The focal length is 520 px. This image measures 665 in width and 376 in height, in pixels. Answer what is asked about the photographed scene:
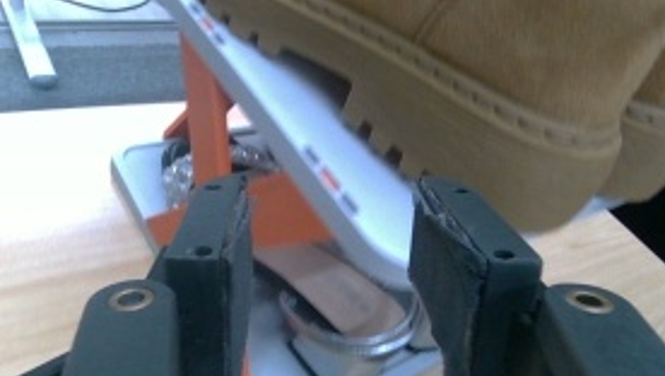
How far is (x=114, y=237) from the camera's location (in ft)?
1.15

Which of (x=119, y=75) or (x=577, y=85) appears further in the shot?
(x=119, y=75)

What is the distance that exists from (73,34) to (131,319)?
5.662 feet

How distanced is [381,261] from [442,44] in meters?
0.08

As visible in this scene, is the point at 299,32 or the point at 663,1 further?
the point at 299,32

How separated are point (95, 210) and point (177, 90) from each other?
1.26m

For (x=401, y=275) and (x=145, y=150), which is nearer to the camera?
(x=401, y=275)

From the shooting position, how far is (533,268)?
0.260ft

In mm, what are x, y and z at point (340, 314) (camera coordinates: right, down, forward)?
(4, 72, 293)

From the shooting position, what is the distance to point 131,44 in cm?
162.1

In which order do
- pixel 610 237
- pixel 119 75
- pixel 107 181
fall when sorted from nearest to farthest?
pixel 107 181
pixel 610 237
pixel 119 75

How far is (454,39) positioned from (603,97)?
56mm

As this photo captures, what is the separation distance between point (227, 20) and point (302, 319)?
164 millimetres

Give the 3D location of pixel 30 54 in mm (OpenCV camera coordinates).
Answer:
(-805, -356, 1362)

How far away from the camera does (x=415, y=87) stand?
209 mm

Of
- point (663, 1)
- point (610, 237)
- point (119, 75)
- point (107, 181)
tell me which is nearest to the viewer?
point (663, 1)

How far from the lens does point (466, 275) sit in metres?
0.09

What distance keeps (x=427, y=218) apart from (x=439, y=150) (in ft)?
0.37

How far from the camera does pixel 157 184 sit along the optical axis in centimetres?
38.7

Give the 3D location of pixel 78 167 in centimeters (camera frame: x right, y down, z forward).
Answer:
(-19.2, -1.5, 38.3)

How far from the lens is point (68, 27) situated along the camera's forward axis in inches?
61.53

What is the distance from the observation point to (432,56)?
0.20 m

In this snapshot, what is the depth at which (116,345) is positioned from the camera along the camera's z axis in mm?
62
